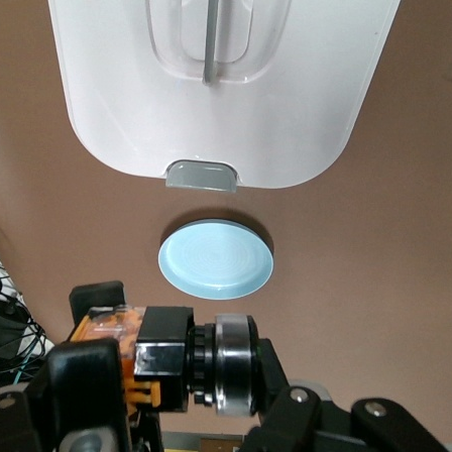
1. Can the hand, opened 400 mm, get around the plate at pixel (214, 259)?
yes
